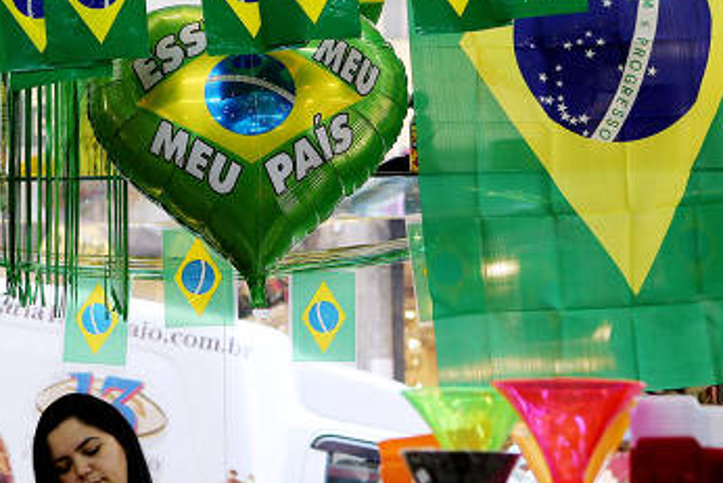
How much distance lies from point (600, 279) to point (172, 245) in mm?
2007

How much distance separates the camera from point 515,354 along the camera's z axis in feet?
15.3

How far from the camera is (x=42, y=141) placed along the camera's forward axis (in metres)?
4.42

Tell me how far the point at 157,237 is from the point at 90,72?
9.52ft

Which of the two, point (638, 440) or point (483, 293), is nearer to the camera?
point (638, 440)

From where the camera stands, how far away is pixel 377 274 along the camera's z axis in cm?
694

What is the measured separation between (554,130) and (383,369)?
8.81 feet

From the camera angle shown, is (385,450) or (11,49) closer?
(385,450)

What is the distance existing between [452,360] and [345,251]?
5.20ft

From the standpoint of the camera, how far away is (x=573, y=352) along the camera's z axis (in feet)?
15.3

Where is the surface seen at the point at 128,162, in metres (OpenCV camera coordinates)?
(-0.56, -0.19, 4.00)

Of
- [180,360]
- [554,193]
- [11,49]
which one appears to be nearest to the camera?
[11,49]

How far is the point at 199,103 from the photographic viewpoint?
394 cm

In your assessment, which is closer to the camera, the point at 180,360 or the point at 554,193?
the point at 554,193

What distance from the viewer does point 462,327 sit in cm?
467

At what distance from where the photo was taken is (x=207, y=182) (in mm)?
3926

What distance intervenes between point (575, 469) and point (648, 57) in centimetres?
256

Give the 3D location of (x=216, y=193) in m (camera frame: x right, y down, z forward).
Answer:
(-0.34, -0.11, 3.93)

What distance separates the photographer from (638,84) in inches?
185

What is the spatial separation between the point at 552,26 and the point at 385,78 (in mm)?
803

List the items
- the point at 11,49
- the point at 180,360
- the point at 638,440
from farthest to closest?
the point at 180,360
the point at 11,49
the point at 638,440

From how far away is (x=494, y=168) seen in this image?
184 inches

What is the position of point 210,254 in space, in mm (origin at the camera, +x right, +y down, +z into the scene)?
(-560, 47, 6210)
